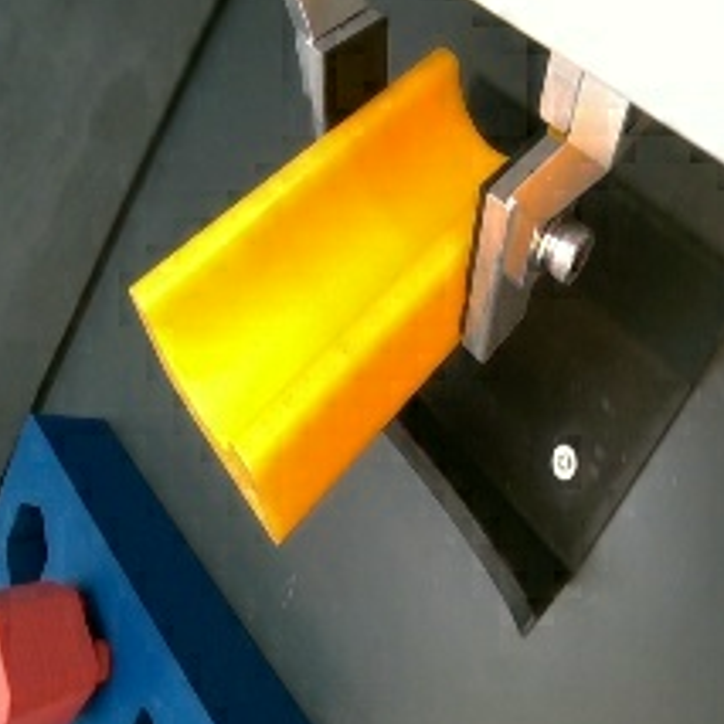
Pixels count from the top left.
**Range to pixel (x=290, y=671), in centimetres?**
about 27.8 centimetres

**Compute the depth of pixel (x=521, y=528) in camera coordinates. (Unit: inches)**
about 8.1 inches

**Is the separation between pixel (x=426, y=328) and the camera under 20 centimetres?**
yes

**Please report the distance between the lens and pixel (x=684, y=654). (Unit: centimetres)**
about 19.3 centimetres

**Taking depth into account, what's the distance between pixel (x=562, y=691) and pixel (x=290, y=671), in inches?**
about 5.4 inches

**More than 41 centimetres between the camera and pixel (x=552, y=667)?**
no

